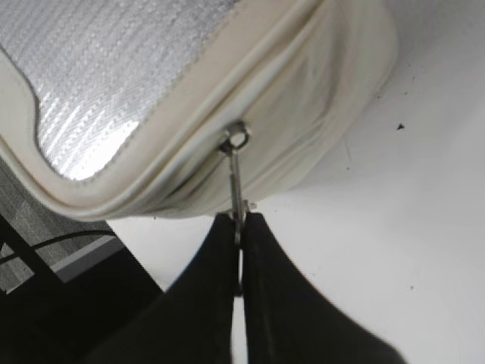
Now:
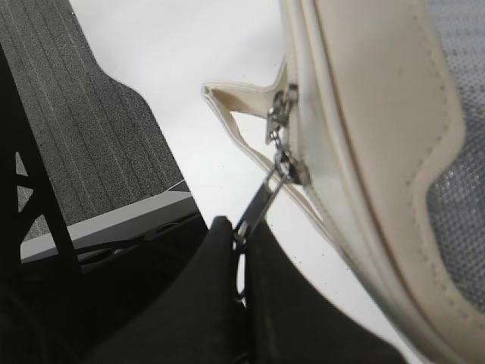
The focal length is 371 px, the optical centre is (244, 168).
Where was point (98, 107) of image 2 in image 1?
hidden
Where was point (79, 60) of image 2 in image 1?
hidden
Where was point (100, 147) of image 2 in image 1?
hidden
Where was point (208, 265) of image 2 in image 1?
on the gripper
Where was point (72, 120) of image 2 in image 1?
hidden
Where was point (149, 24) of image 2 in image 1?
out of view
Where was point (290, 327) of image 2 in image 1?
on the gripper
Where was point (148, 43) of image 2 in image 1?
out of view
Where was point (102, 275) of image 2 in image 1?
[73, 289]
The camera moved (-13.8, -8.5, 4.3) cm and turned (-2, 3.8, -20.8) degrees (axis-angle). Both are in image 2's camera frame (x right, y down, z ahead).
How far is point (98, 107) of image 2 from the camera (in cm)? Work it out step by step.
In image 1: hidden, so can't triangulate
Depth ≈ 118.0 cm
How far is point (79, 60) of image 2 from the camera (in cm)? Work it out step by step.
In image 1: hidden, so can't triangulate
Depth ≈ 122.8 cm
